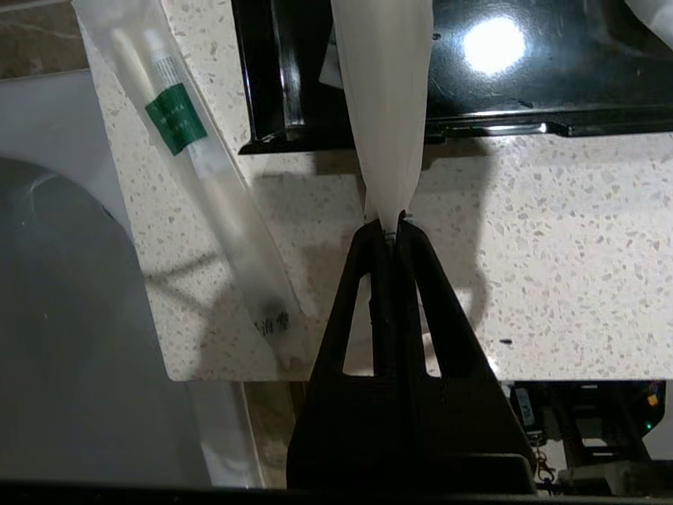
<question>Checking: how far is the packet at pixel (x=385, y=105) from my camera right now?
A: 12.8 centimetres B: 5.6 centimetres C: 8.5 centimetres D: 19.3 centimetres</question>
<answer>A</answer>
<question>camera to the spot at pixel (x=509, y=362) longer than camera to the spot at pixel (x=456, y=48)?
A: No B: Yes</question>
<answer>B</answer>
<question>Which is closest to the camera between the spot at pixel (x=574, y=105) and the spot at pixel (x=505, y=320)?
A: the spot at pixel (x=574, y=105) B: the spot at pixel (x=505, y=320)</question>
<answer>A</answer>
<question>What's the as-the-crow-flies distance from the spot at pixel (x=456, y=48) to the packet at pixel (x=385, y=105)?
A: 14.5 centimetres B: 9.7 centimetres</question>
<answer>B</answer>
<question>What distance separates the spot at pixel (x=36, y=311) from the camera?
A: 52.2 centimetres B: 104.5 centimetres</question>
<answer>B</answer>
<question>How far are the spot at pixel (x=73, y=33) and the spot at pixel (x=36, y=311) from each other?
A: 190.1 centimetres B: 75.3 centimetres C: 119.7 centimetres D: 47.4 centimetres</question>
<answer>B</answer>
